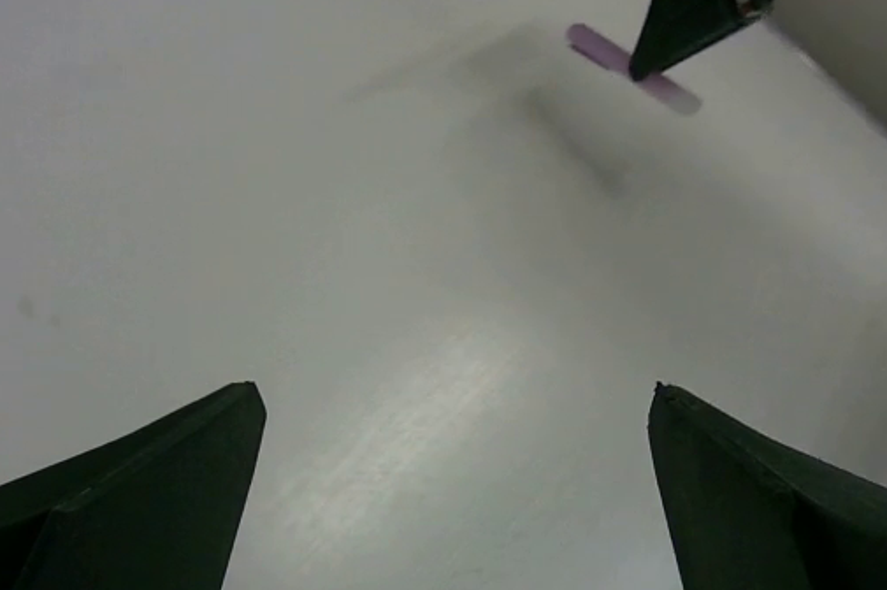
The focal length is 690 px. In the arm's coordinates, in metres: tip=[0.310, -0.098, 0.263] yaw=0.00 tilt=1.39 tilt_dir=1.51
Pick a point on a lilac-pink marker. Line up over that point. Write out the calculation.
Lilac-pink marker: pixel (603, 51)
Spot straight below the gripper: (317, 581)
Offset right in the picture ~ 0.165 m
Offset up in the picture ~ 0.369 m
Picture right, in the arm's axes = (cos(yaw), sin(yaw)) = (cos(0.00), sin(0.00)) = (1.000, 0.000)
Picture up, in the arm's axes = (-sin(yaw), cos(yaw)) = (0.000, 1.000)
Move = offset right * picture right + offset up * picture up = 0.165 * (1.000, 0.000) + 0.369 * (0.000, 1.000) = (0.165, 0.369) m
New position = tip + move = (0.310, -0.098) + (0.165, 0.369) = (0.475, 0.271) m
Length of the move = sqrt(0.165**2 + 0.369**2) = 0.404 m
Lined up to begin with (within 0.02 m)? 0.404 >= 0.02, so no
